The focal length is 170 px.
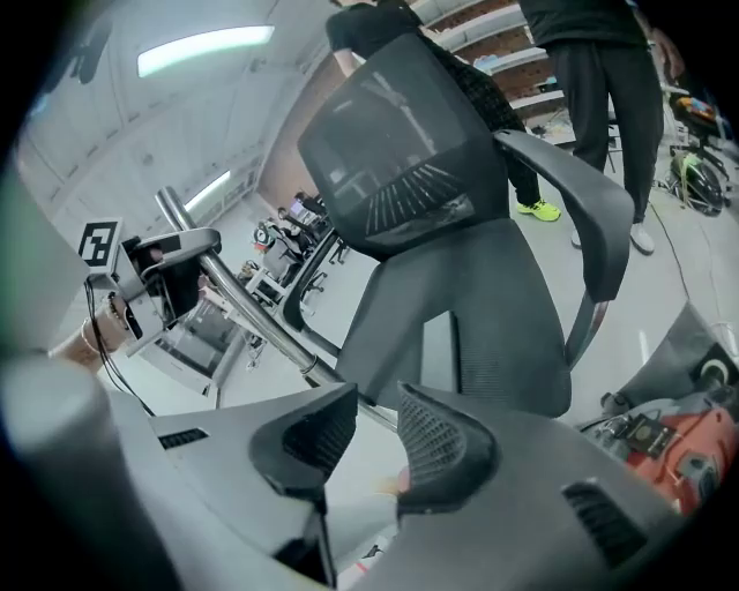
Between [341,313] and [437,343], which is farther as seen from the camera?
[341,313]

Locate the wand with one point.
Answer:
[248,319]

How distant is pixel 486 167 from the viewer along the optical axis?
270mm

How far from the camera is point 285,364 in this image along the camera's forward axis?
6.347 ft

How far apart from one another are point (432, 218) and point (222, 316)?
5880mm

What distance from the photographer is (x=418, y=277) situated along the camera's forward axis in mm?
449

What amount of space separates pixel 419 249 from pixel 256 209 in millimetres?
6100

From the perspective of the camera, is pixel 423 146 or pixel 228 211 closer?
pixel 423 146

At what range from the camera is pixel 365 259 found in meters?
2.113

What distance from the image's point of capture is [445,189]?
0.363 m

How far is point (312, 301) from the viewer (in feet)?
7.942

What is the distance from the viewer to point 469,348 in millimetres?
262

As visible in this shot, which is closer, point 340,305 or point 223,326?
point 340,305

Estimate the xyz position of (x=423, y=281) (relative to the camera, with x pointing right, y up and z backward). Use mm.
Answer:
(124, 50, -432)

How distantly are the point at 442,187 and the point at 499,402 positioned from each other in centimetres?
44.5

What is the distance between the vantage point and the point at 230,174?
2818mm

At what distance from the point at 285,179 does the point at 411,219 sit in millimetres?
4804

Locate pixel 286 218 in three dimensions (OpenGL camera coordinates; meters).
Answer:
(-1.191, 1.125, -2.131)
